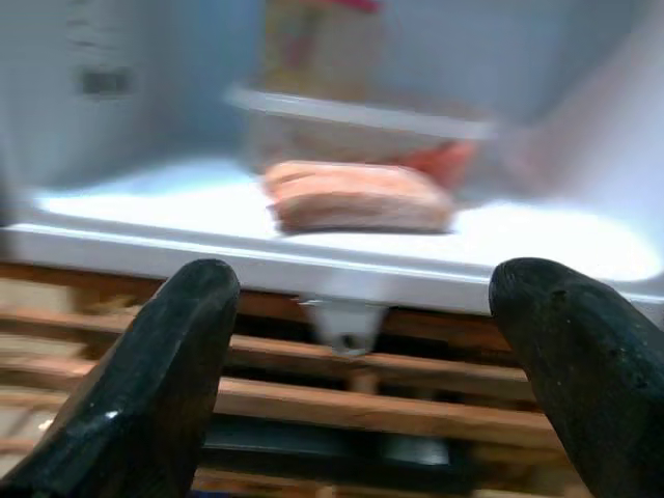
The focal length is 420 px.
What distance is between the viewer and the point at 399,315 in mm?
261

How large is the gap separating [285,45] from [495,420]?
304mm

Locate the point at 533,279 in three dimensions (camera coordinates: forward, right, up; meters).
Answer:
(0.083, 0.040, -0.007)

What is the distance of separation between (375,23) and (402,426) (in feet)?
1.01

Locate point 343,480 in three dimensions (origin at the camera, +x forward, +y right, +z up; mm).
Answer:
(344, 11, -196)

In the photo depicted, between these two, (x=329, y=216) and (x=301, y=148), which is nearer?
(x=329, y=216)

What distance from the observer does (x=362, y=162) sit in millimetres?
301

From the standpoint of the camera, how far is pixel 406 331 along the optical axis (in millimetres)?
264

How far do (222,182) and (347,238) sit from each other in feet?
0.35

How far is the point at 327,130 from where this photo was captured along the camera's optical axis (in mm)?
293

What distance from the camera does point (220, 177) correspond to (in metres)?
0.30

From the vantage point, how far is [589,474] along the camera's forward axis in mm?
70

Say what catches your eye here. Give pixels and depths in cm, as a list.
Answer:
- packet [358, 198]: 25.4 cm

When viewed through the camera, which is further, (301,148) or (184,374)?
(301,148)

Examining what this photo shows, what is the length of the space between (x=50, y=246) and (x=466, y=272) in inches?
9.55

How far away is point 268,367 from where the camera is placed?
225 mm

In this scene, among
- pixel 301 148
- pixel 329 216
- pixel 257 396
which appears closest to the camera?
pixel 257 396

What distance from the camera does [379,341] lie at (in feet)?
0.86
